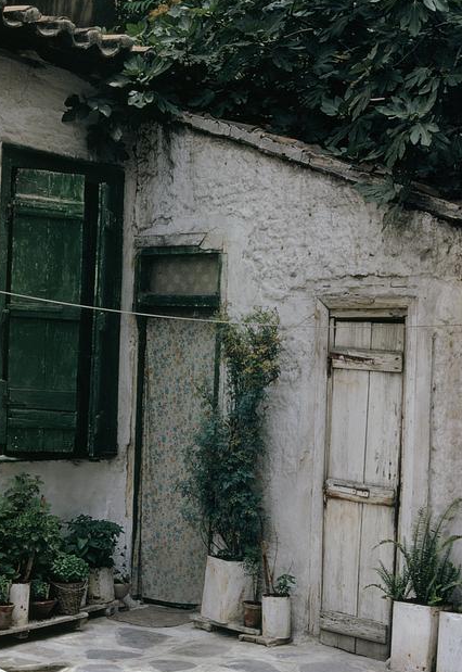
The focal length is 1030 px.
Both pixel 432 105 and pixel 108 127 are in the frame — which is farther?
pixel 108 127

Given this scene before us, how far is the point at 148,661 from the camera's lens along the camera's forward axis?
20.5ft

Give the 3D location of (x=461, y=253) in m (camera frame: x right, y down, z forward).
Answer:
(1.34, -0.48, 6.02)

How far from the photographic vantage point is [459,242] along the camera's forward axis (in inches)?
237

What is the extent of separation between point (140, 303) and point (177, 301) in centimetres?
38

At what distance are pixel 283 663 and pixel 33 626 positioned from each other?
1.58m

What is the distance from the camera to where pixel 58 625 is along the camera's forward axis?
6.79 metres

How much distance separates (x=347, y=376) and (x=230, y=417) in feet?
2.73

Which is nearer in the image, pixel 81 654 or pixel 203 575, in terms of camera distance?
pixel 81 654

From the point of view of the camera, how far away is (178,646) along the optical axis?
6.59 meters

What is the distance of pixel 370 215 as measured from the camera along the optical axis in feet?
21.2

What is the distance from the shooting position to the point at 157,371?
25.5 feet

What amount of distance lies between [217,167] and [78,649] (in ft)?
11.2

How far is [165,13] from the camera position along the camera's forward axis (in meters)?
7.82

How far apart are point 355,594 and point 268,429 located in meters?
1.23

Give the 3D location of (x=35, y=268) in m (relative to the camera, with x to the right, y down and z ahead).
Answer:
(-1.35, -0.46, 7.11)

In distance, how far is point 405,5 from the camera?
19.6 ft

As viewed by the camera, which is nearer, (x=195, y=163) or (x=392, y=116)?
(x=392, y=116)

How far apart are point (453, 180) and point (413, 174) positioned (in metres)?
0.37

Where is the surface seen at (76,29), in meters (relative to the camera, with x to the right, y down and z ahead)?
(-1.04, -2.05, 6.92)

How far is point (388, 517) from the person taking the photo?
6.33 metres
